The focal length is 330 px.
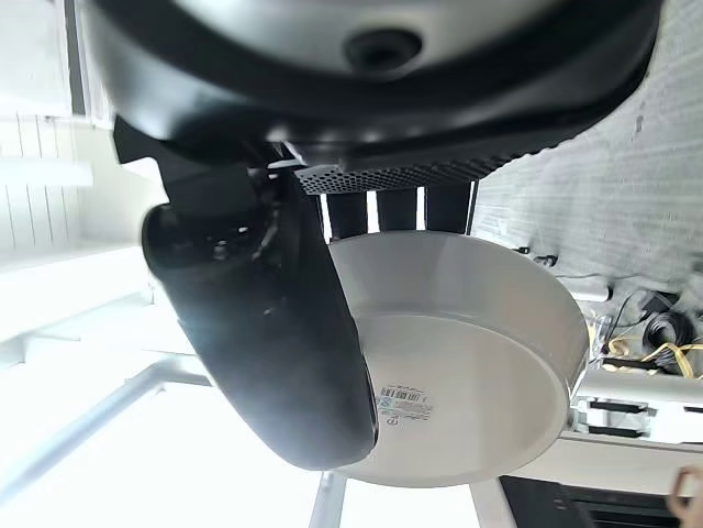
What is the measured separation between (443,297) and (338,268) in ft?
0.12

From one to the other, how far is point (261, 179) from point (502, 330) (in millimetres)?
94

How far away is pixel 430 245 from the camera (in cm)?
11.6

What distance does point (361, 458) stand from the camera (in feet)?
0.30

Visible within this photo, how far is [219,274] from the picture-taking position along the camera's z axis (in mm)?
57

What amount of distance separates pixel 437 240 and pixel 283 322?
0.07m

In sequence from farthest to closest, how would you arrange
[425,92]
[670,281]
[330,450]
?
[670,281] > [330,450] > [425,92]

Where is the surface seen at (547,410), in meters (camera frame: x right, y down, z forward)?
(0.082, 0.056, 0.137)

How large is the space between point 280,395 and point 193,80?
59mm

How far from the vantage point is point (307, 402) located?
74 mm

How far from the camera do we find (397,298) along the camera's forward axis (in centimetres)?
11.1

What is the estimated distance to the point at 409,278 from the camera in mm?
113

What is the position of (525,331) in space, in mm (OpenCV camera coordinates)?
(62, 20, 117)

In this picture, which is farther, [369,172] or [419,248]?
[419,248]

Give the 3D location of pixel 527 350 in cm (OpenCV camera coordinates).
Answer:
(6.3, 2.7, 11.7)

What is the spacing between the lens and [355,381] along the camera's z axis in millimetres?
81

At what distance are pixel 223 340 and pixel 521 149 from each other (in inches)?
2.61

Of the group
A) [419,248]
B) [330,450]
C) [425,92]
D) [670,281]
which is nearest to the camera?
[425,92]

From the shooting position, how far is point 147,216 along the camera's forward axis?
0.200 feet

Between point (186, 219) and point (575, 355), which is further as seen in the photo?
point (575, 355)

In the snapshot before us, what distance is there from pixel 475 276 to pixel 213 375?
8.8 centimetres

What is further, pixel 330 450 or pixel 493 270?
pixel 493 270

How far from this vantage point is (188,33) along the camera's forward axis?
0.04 m
